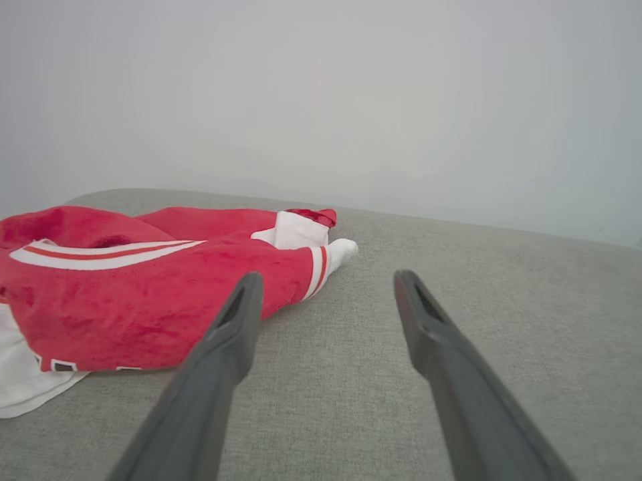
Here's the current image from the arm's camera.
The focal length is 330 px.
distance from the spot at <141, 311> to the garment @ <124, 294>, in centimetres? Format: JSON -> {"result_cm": 1.4}
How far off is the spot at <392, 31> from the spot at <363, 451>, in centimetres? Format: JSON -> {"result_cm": 48.0}
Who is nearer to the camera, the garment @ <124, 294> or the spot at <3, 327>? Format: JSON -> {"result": "garment @ <124, 294>"}
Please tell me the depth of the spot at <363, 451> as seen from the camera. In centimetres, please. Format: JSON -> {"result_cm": 19.1}
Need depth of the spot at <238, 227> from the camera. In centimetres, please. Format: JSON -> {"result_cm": 34.5}
